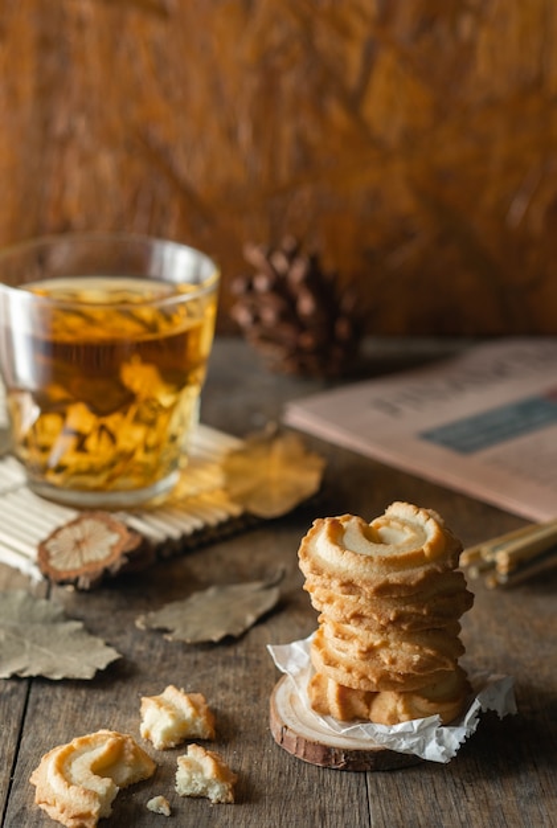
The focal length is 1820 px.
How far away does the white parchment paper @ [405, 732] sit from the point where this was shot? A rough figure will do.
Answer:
Approx. 55 cm.
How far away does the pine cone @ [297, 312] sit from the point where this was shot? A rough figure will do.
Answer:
Approx. 89 cm.
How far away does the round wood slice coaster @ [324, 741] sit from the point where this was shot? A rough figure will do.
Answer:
Approx. 55 cm.
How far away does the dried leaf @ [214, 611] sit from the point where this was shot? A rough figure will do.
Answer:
Approx. 64 cm.
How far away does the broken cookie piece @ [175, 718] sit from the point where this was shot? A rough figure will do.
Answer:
Approx. 57 cm.
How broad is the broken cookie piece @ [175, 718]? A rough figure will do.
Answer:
Approx. 2 cm.
